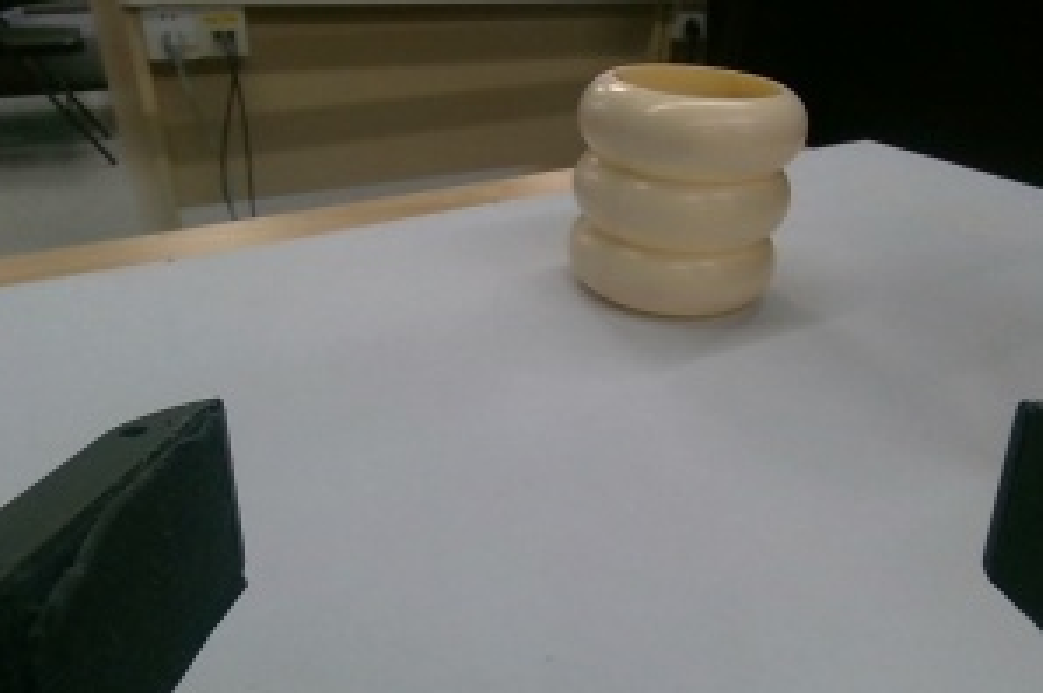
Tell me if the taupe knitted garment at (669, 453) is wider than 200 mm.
No taupe knitted garment in view
open gripper how much for the cream ribbed cup at (687, 187) (mm)? Leave out the unit.
98
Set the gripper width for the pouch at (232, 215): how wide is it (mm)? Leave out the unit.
Not in view
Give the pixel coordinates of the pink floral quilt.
Not visible
